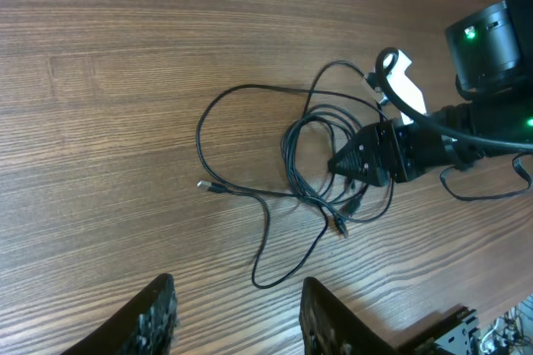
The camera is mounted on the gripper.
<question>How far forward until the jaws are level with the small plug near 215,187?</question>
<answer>25.1 cm.</answer>
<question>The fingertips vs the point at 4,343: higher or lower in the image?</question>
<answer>Higher.</answer>
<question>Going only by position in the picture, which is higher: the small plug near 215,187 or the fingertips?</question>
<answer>The small plug near 215,187.</answer>
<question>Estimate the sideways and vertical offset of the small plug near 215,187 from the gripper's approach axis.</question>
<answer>Left by 2.9 cm and down by 9.8 cm.</answer>
